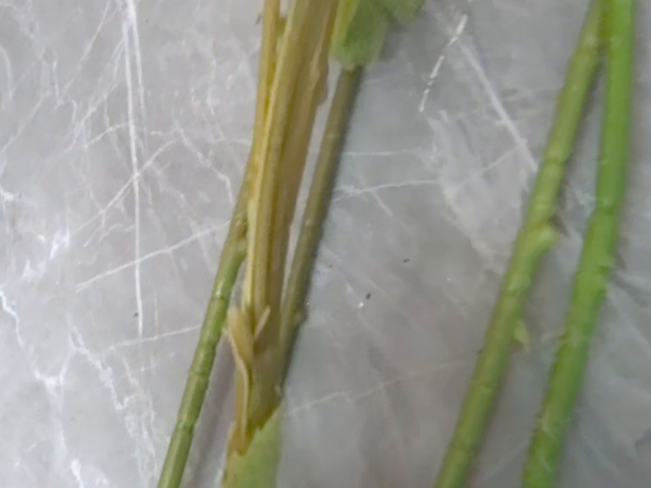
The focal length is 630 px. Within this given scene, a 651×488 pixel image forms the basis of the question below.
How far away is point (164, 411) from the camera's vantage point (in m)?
0.15

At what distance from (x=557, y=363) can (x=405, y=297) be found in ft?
0.10

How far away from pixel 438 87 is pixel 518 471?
80 millimetres

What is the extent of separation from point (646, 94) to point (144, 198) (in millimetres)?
120

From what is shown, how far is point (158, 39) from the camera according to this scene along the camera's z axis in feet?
0.60

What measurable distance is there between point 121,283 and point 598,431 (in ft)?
0.38

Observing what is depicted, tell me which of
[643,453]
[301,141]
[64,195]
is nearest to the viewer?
[643,453]

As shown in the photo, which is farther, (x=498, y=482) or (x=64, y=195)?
(x=64, y=195)

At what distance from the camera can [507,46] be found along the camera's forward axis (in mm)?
148

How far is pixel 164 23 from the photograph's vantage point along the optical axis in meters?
0.18

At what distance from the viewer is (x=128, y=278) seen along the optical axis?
16.6cm

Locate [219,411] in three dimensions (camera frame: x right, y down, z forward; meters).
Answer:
(-0.026, 0.037, 0.149)

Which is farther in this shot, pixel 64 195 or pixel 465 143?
pixel 64 195

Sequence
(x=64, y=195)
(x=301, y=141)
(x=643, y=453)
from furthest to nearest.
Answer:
(x=64, y=195) → (x=301, y=141) → (x=643, y=453)

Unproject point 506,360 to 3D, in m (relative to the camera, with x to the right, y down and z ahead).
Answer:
(0.035, 0.022, 0.133)

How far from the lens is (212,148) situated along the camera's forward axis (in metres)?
0.17

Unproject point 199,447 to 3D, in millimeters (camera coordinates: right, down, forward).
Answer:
(-31, 46, 149)

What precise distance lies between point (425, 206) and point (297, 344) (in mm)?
41

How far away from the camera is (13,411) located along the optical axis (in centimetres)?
16.8

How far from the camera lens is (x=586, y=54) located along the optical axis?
0.14 metres

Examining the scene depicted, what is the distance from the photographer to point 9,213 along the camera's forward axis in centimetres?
18.5

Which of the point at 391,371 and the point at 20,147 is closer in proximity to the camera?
the point at 391,371

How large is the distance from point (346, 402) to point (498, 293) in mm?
39
